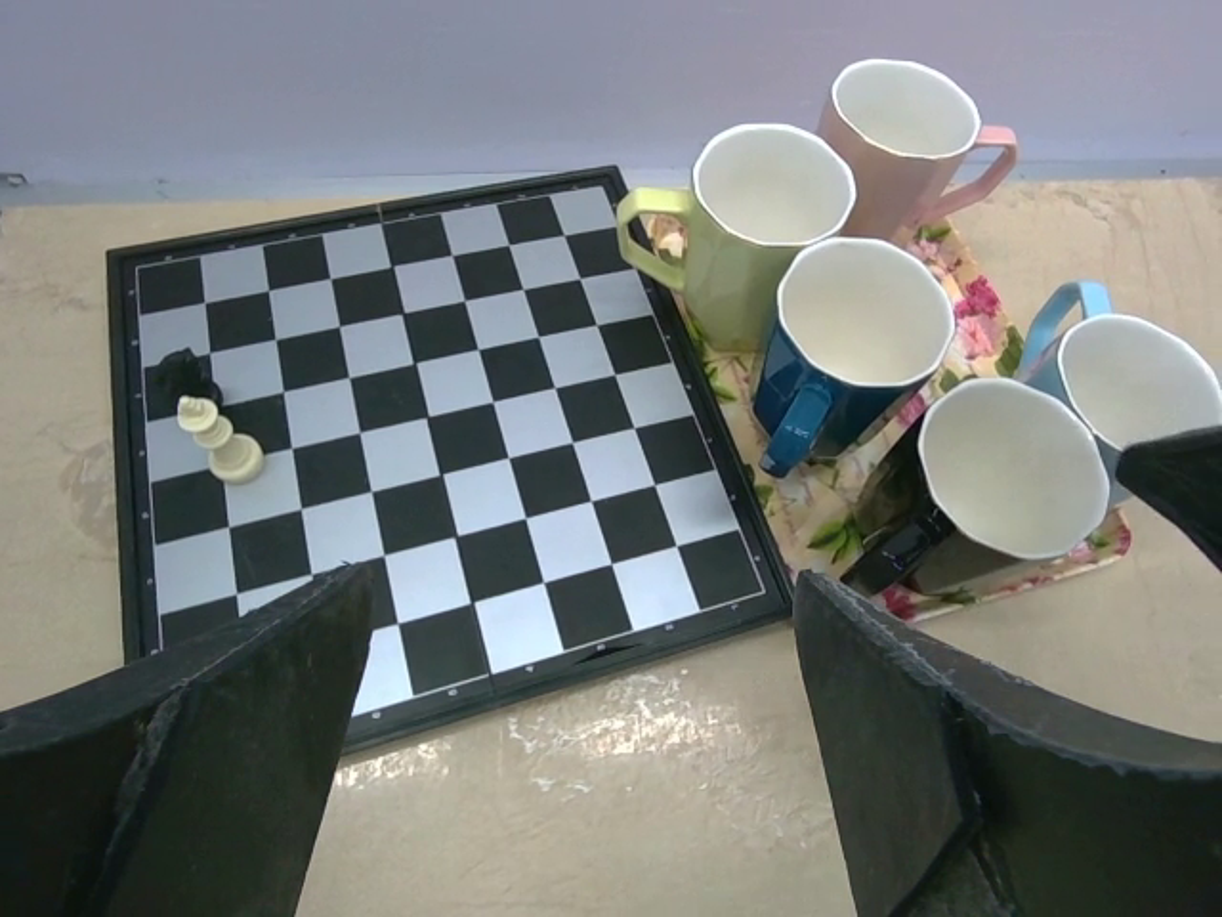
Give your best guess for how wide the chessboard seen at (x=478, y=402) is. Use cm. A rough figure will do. Just about 31 centimetres.
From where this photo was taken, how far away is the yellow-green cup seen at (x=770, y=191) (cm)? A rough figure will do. I'd say 40 centimetres.
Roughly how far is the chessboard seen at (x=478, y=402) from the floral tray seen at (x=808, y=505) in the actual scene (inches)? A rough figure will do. Around 8 inches, point to point.
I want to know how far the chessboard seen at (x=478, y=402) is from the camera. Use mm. 411 millimetres from the camera.
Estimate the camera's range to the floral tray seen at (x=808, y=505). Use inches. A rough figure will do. Around 17 inches.
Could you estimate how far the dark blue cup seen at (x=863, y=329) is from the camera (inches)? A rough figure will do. Its depth is about 15 inches.
